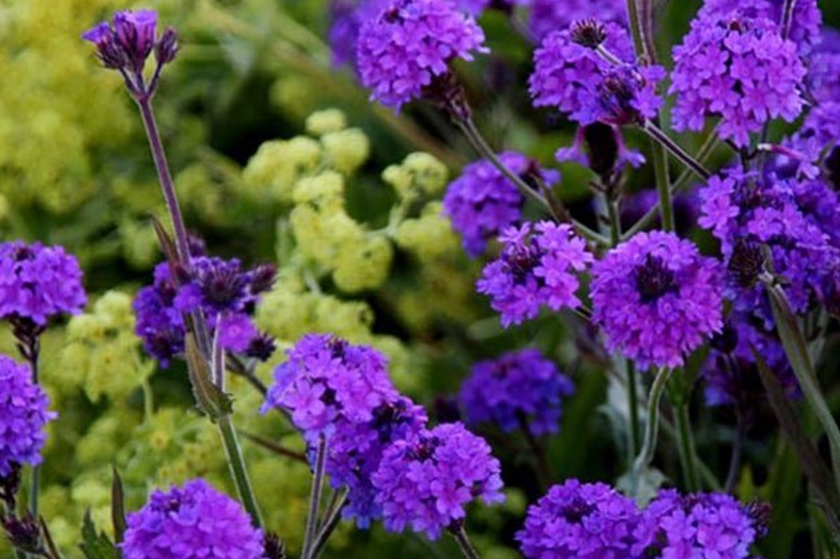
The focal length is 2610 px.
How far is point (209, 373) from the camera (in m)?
0.644
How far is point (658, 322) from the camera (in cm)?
62.7
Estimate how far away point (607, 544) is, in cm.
62.9
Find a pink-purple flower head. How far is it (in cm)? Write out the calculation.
Position in the image: (657, 298)
Edges: (597, 325), (721, 270)
Span in pixels = √((721 − 597)² + (325 − 270)²) = 136 px
Physical span ≈ 3.3 cm
Distance = focal length × physical span / span in pixels = 2610 × 3.3 / 136 = 63.3 cm
